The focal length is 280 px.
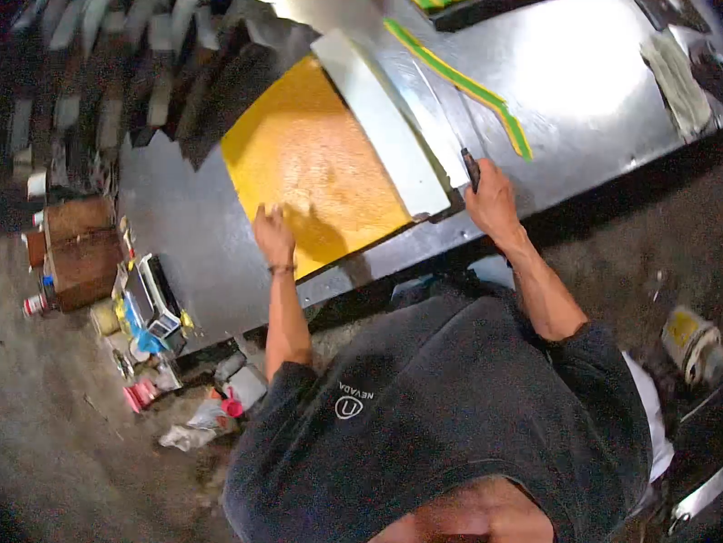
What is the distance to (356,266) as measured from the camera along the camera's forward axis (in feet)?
1.936

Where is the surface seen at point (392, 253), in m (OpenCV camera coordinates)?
(0.060, -0.036, 0.551)

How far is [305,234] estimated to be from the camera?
22.75 inches

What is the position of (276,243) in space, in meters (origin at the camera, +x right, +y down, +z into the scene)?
(-0.147, -0.048, 0.466)

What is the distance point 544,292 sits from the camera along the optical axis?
1.050 feet

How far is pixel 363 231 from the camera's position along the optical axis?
529 millimetres

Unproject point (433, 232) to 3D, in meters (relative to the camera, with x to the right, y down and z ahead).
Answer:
(0.135, -0.073, 0.514)

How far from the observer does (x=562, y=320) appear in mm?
310

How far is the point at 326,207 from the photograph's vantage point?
546mm

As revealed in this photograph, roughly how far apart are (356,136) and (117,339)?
8.080 ft

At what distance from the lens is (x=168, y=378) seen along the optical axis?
1.320 metres

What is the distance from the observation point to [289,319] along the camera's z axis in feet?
1.387

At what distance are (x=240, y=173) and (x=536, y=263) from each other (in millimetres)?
639

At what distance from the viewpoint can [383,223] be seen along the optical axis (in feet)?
1.678

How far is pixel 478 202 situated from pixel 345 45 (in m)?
0.410
